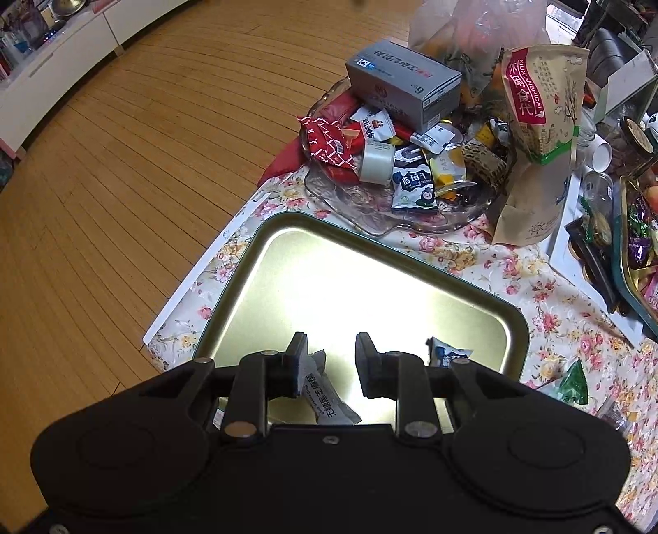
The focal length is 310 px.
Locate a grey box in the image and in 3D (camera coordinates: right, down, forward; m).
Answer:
(402, 82), at (0.074, -0.196, 0.275)

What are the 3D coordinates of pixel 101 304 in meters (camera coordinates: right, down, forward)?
(-0.573, 0.090, 0.599)

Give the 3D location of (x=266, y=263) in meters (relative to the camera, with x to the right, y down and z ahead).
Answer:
(-0.066, -0.005, 0.304)

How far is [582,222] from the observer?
0.998ft

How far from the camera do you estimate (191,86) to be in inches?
32.39

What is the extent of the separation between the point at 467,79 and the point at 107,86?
1.393 m

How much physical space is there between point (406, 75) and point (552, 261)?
27.4cm

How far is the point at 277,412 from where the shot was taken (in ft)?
0.864

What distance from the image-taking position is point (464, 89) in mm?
307

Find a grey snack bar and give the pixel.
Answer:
[327,397]

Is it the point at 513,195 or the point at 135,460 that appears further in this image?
the point at 513,195

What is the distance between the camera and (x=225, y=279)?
29.4 centimetres

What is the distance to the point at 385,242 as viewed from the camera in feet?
0.981

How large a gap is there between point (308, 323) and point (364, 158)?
0.173 meters

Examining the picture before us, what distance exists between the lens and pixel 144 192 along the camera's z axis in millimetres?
690

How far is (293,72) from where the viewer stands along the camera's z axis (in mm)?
829

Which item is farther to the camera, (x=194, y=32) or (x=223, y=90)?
(x=194, y=32)

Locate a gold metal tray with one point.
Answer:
[369,263]

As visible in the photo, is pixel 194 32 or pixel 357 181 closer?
pixel 357 181

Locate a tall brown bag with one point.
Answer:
(538, 136)

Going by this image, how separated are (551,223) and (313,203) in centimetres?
27.9
